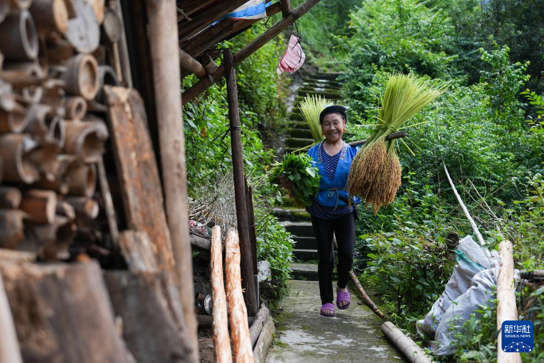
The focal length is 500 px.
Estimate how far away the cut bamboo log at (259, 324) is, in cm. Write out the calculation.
Edge pixels: (268, 309), (251, 344)
True span ≈ 29.5 cm
Apparent span = √((268 - 251)² + (344 - 309)²) = 39 px
Depth = focal length · true span / apparent span = 500 · 29.5 / 39 = 378.2 cm
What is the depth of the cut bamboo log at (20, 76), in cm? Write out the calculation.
Edge pixels: (0, 78), (46, 71)
True span ≈ 11.8 cm
Apparent span = √((46 - 0)² + (78 - 71)²) = 47 px
Depth = focal length · true span / apparent span = 500 · 11.8 / 47 = 125.5 cm
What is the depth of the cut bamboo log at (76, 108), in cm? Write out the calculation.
Edge pixels: (76, 96), (76, 119)
True span ≈ 6.6 cm
Apparent span = 119 - 96 = 23 px
Depth = focal length · true span / apparent span = 500 · 6.6 / 23 = 143.5 cm
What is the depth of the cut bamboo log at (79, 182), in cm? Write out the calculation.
Edge pixels: (80, 163), (80, 196)
True span ≈ 9.2 cm
Apparent span = 196 - 163 = 33 px
Depth = focal length · true span / apparent span = 500 · 9.2 / 33 = 139.4 cm
